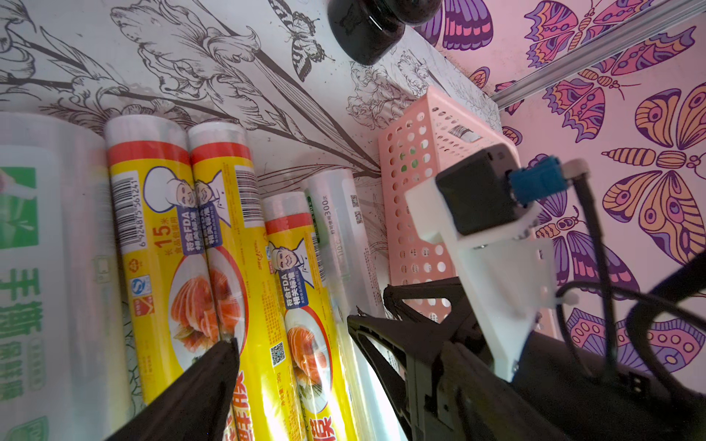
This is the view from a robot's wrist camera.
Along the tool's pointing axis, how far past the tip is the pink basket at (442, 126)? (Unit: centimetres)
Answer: 25.8 cm in the pointing direction.
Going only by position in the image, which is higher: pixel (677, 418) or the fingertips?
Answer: In the image, the fingertips appear higher than pixel (677, 418).
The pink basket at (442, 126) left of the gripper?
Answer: No.
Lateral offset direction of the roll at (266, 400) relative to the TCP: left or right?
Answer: That's left.
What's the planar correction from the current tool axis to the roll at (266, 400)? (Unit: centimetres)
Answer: The in-plane displacement from the gripper axis to the roll at (266, 400) amounts to 4.4 cm to the left and 6.8 cm down.
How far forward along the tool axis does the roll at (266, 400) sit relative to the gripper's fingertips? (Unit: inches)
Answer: About 0.9 in along the axis.
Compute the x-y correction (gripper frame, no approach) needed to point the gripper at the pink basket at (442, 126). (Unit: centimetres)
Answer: Move the gripper 12.5 cm to the right and 4.3 cm up.
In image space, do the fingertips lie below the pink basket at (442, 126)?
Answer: Yes.
